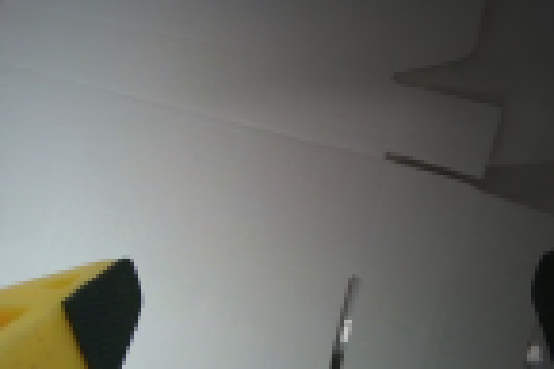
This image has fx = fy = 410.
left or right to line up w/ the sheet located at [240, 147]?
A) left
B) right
A

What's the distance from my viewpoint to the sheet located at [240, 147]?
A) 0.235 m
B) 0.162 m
B

